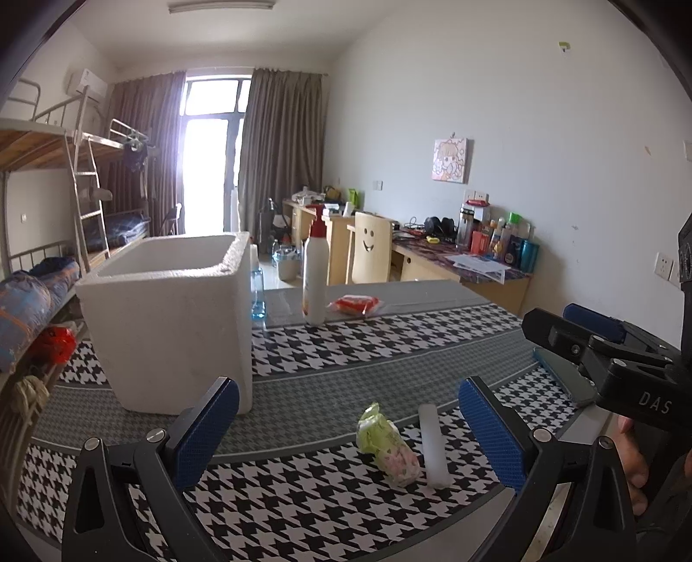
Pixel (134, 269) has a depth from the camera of 25.2 cm.
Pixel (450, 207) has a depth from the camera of 154.4 cm.
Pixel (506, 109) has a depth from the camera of 97.7 cm.
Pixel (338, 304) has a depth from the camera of 50.7 cm.
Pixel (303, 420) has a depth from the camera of 26.4 cm.
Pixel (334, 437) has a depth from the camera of 24.8 cm.
